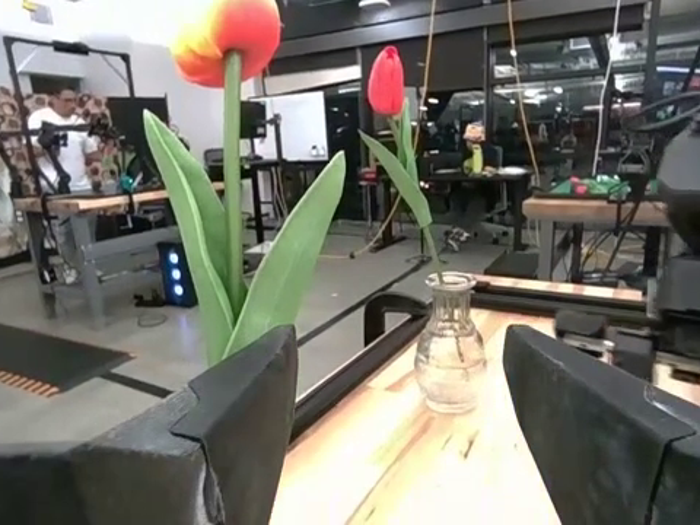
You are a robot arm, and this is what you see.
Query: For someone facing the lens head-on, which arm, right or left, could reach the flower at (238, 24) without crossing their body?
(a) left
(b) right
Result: b
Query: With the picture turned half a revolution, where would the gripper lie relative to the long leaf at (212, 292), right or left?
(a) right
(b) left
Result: b
